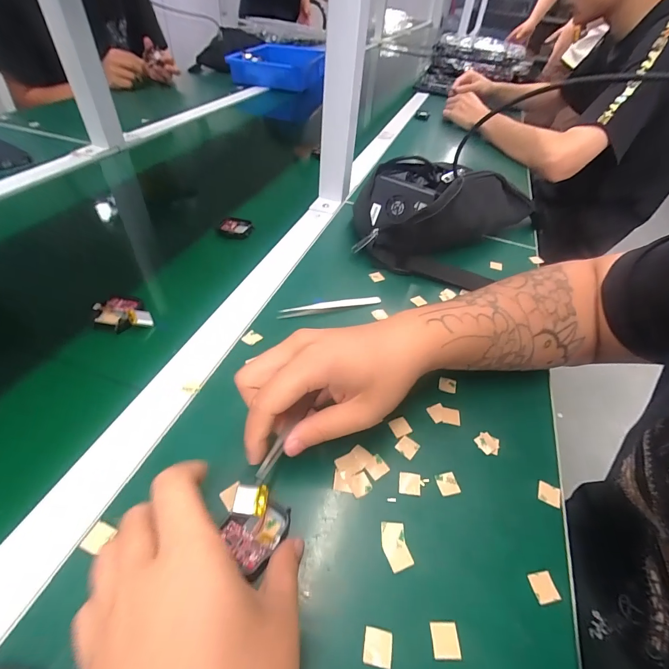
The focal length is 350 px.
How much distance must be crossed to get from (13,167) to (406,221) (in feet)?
2.133

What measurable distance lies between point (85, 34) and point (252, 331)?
587mm

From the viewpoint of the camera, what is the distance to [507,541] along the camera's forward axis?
0.245 metres

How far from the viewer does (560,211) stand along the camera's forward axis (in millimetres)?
929

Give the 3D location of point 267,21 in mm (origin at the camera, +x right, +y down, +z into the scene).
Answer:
(-273, -1265, 1434)

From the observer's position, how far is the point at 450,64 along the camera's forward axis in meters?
1.231

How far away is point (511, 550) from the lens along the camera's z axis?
240 mm

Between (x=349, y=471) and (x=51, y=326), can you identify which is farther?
(x=51, y=326)

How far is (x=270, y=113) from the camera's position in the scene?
3.529 feet

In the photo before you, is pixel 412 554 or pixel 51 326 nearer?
pixel 412 554

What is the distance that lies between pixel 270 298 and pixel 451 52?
131.9cm

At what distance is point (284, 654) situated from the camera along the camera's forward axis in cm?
15.3

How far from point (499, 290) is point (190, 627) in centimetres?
31.0

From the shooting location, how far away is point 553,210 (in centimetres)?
92.6

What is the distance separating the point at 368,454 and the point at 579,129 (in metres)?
0.807

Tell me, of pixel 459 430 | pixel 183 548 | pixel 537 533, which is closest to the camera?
pixel 183 548

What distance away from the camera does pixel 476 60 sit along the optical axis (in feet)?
3.893

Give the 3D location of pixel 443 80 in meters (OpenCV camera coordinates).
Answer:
(0.391, -0.907, 1.269)

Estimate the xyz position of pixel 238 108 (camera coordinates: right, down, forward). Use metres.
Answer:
(-0.281, -0.663, 1.043)

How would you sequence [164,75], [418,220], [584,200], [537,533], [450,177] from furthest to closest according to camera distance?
[164,75], [584,200], [450,177], [418,220], [537,533]

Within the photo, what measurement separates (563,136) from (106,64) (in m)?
1.127

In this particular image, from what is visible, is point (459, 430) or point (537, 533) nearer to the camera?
point (537, 533)

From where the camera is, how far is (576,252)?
102.2cm
